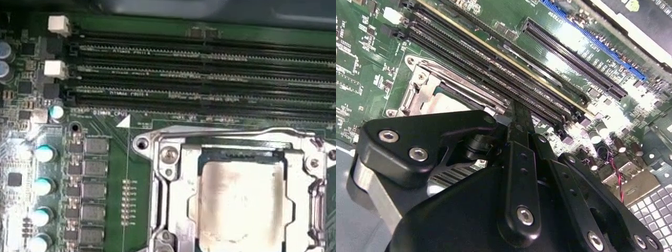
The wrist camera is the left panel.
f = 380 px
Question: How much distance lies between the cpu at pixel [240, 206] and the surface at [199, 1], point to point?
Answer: 3.9 in

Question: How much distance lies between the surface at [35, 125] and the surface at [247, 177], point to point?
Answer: 4.1 in

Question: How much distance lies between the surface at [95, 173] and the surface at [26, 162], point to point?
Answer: 1.4 in

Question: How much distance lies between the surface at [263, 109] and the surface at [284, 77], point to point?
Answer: 0.8 in

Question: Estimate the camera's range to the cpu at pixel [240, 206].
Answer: 7.0 in

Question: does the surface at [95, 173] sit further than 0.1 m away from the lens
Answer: yes

